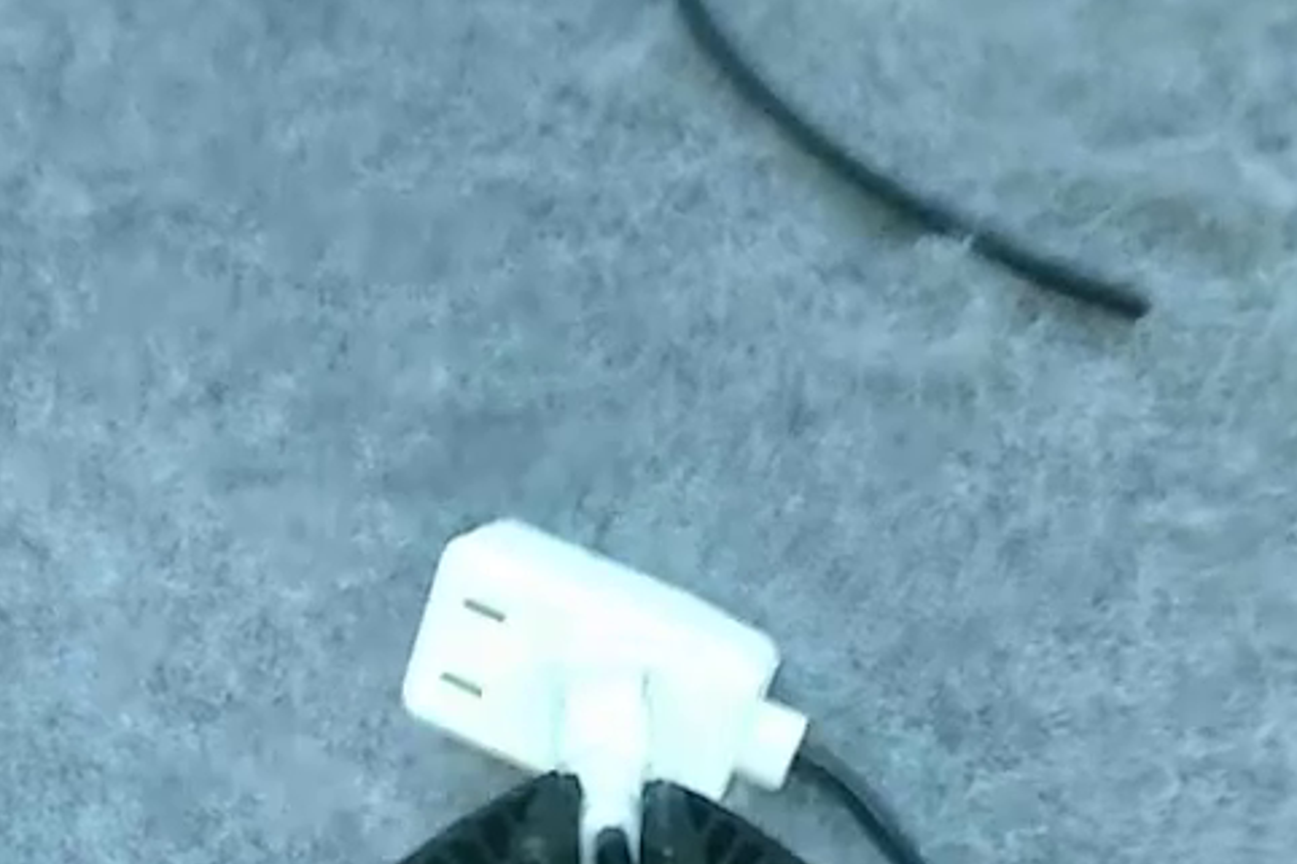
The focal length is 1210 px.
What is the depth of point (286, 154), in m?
0.190
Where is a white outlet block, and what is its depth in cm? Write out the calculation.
Location: (507, 641)
Opposite edges: (429, 605), (790, 760)
Size in pixels = √((790 − 429)² + (760 − 605)²) = 393 px
Real size ≈ 5.7 cm
Distance = focal length × real size / size in pixels = 1210 × 5.7 / 393 = 17.5 cm
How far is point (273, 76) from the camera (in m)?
0.188
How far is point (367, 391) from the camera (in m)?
0.194
